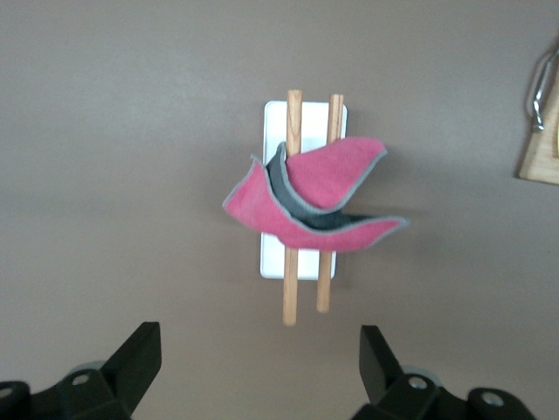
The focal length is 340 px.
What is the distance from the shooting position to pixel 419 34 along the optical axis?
421mm

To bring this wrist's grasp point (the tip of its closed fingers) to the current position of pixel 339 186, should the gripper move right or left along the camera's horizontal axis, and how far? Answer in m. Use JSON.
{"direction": "right", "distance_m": 0.064}

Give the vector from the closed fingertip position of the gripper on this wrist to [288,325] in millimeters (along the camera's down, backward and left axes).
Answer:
(107, -347, -20)

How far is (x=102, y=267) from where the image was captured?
1.612 ft

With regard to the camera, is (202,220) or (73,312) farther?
(73,312)

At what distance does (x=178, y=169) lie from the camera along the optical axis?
0.460 metres

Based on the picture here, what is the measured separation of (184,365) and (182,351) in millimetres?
25

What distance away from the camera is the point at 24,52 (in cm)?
42.7

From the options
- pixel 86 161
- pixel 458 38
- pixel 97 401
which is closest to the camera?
pixel 97 401

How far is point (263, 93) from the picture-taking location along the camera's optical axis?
1.435ft

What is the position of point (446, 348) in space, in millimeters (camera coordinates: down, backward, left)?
(208, -518, -254)

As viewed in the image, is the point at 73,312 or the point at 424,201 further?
the point at 73,312

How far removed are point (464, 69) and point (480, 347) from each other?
1.336 ft

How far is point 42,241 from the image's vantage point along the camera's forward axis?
19.02 inches

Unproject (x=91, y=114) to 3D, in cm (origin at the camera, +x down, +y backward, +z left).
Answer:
(-13.1, -44.4, 25.2)

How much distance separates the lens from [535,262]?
1.596ft

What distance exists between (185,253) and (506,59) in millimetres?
497

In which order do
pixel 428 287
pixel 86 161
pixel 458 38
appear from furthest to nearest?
pixel 428 287 > pixel 86 161 > pixel 458 38

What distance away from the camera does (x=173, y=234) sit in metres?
0.480

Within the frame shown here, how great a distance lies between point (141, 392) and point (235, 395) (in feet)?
1.527

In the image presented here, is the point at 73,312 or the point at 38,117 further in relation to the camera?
the point at 73,312

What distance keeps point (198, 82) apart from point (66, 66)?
17.0 cm

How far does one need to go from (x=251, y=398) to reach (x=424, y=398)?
513 mm

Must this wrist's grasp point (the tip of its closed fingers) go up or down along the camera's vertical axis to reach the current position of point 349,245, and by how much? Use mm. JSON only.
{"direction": "up", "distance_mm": 30}

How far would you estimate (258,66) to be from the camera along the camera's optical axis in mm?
430

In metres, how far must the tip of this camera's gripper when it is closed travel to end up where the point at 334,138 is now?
0.240

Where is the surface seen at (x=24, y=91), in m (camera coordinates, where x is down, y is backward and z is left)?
(-0.159, -0.437, 0.337)
